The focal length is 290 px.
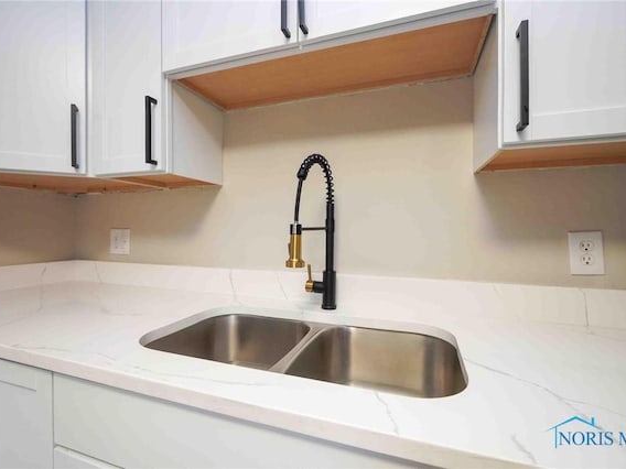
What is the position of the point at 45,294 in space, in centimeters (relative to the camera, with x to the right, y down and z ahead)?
(-106, 24, 119)

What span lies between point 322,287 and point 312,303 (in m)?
0.11

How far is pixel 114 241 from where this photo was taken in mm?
1437

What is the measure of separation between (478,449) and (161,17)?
132cm

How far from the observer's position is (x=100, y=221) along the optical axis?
4.84 ft

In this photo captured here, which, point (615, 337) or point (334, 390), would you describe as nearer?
point (334, 390)

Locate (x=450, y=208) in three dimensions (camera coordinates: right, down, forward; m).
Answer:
(0.44, -0.08, 0.94)

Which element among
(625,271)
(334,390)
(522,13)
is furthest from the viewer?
(625,271)

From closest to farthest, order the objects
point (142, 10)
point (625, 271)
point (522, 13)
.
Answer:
1. point (522, 13)
2. point (625, 271)
3. point (142, 10)

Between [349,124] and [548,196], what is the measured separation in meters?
0.66

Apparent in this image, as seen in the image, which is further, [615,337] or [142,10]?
[142,10]

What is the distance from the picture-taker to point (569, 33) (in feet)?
1.96

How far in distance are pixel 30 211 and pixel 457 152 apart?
1.83m

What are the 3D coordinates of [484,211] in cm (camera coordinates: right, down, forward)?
(54, -7, 91)

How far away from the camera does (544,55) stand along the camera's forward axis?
61 cm

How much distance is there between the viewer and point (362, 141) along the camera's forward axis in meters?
1.04

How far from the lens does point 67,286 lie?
1.35 meters

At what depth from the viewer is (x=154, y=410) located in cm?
54

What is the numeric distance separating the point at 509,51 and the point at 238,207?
3.18 ft

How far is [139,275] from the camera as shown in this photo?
1341mm

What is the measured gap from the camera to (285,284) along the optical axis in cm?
110

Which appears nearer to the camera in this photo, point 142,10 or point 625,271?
point 625,271

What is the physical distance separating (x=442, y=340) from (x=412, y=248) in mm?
300
